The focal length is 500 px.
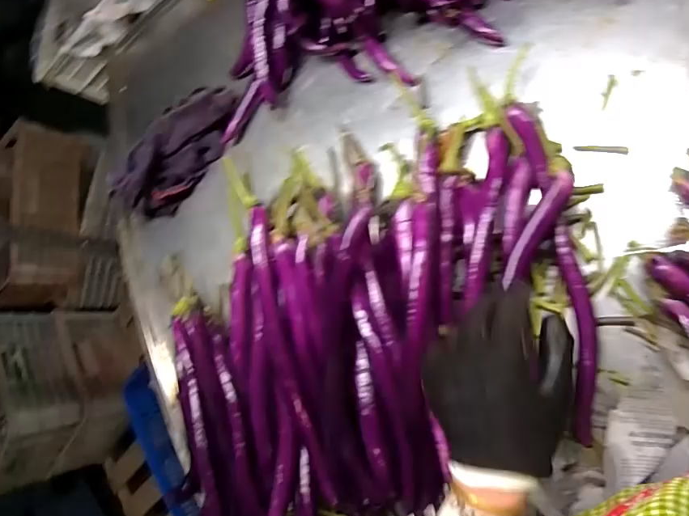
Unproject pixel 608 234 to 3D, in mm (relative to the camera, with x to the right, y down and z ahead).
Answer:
(259, -28, 444)

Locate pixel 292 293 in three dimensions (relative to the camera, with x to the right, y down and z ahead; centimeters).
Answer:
(-5.6, 3.6, 53.3)

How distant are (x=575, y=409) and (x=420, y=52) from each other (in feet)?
1.48

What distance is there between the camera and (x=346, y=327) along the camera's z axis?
0.48 meters

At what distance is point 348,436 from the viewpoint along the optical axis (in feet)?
1.54

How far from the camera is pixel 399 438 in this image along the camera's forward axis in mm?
451

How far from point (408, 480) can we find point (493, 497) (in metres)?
0.17

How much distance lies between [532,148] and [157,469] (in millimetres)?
1263

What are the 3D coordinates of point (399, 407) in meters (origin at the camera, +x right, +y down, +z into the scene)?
(0.049, 0.140, 0.452)

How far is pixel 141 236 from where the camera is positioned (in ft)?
2.58

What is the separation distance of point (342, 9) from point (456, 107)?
0.588ft

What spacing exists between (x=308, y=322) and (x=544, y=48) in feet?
1.31

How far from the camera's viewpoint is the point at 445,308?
485 millimetres

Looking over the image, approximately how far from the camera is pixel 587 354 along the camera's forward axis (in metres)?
0.42

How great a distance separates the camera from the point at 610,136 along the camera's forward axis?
455mm

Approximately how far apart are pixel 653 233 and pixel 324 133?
41.1 centimetres

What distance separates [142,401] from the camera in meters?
1.14

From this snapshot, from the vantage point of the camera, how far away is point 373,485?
46.4 centimetres
